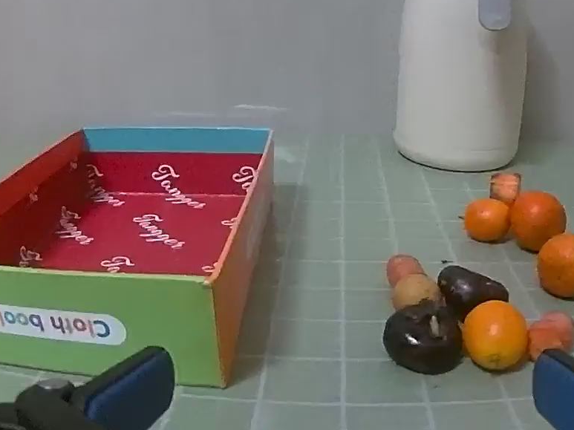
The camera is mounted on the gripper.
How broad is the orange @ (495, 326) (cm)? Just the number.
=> 3.1
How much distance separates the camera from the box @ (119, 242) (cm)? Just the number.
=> 35.8
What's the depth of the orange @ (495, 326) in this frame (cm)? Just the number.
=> 25.0
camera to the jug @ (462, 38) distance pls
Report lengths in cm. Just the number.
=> 47.0
